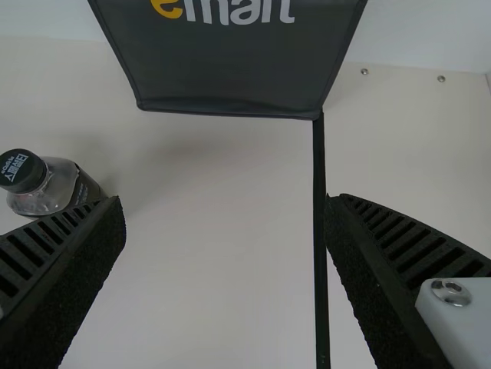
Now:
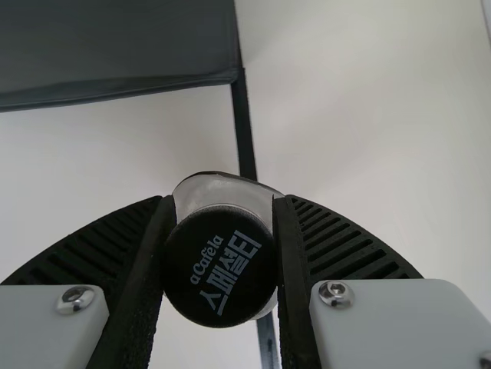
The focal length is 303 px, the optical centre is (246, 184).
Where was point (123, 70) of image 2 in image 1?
[252, 95]
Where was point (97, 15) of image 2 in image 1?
[265, 56]
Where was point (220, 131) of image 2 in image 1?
[302, 150]
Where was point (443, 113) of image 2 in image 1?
[465, 165]
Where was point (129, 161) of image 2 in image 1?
[235, 158]
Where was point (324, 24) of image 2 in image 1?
[380, 94]
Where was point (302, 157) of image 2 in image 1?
[360, 177]
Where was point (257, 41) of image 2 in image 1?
[334, 98]
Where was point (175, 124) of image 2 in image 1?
[271, 139]
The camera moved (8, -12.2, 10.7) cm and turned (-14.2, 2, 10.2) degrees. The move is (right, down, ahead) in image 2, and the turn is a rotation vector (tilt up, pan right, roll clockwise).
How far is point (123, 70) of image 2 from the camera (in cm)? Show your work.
Match in image 1: (252, 95)
Lens distortion: small
With the camera's turn undone = (252, 95) rotated by (14.2, -2, -10.2) degrees = (217, 7)
Shift in x = 217 - 123 = 94 px
Pixels from centre = 217 - 246 = -29 px
Depth = (focal length * move right - pixels from centre * move ahead) / shift = (303 * 8 - (-29) * 10.7) / 94 = (2424 - (-310.3)) / 94 = 2734.3 / 94 = 29.1 cm
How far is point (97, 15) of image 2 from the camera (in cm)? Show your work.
Match in image 1: (265, 56)
Lens distortion: small
With the camera's turn undone = (265, 56) rotated by (14.2, -2, -10.2) degrees = (223, -45)
Shift in x = 223 - 97 = 126 px
Pixels from centre = 223 - 246 = -23 px
Depth = (focal length * move right - pixels from centre * move ahead) / shift = (303 * 8 - (-23) * 10.7) / 126 = (2424 - (-246.1)) / 126 = 2670.1 / 126 = 21.2 cm
